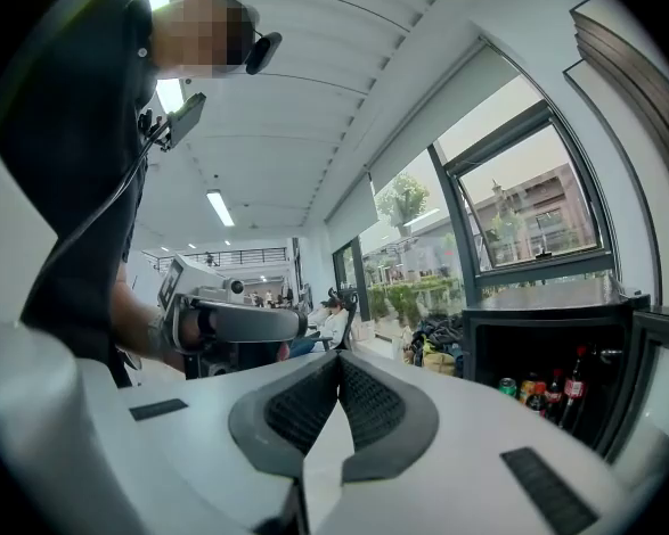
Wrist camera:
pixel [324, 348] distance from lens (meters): 1.77
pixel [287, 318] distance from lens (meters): 0.13
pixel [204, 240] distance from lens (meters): 3.35
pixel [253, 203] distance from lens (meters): 2.87
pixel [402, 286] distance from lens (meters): 1.79
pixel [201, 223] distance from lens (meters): 3.01
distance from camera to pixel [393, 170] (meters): 1.54
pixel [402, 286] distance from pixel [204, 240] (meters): 4.07
